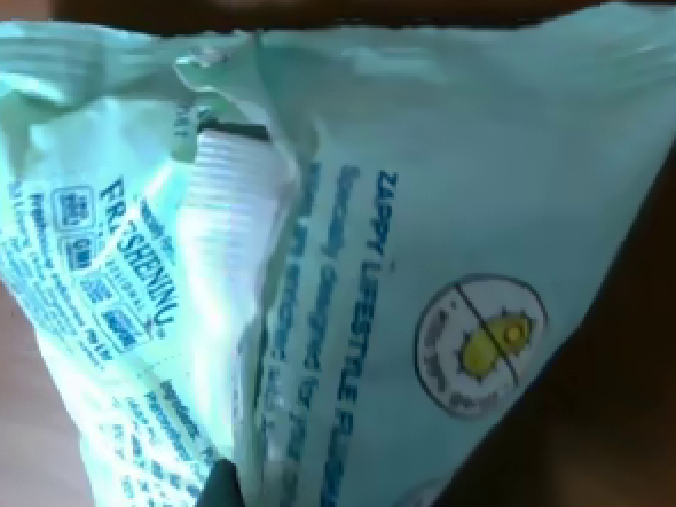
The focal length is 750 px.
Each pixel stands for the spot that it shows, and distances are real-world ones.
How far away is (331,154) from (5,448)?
80 mm

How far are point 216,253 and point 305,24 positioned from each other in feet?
0.102

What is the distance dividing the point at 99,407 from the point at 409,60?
0.059 metres

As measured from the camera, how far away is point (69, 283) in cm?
9.1

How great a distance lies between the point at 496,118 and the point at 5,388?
0.280 ft

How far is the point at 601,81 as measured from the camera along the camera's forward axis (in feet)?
0.269

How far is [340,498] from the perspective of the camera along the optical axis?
0.243 ft

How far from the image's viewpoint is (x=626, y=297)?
9.6cm

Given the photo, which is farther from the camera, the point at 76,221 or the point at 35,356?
the point at 35,356

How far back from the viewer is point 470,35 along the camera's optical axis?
84 millimetres

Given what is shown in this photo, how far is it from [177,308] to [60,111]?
28 mm

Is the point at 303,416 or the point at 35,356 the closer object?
the point at 303,416

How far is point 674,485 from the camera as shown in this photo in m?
0.102

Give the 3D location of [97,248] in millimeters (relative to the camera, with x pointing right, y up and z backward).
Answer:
(-29, 1, -89)

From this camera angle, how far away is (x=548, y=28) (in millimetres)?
84

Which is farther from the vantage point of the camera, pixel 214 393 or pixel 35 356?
pixel 35 356

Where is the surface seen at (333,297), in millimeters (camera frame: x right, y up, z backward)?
(-1, -4, -75)

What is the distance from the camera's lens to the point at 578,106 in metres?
0.081

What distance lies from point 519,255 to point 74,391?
0.060m

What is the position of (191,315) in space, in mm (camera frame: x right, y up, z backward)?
(-18, -7, -88)

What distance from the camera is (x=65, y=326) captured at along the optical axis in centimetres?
9.3
